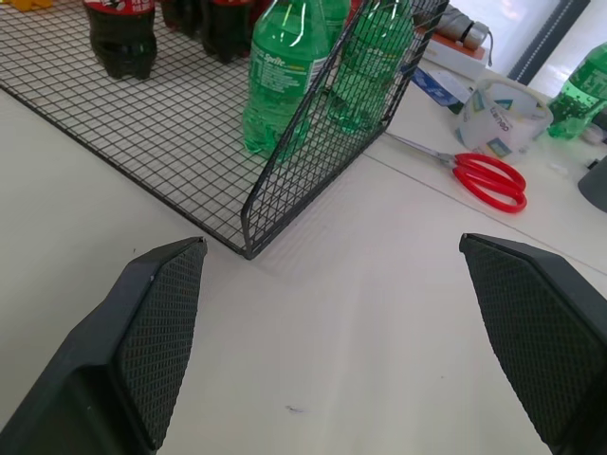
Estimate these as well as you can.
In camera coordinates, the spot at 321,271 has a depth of 286 millimeters.
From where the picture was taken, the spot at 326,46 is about 296 millimeters away.
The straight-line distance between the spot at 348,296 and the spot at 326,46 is 196 millimeters.
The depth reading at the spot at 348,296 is 277 millimeters.
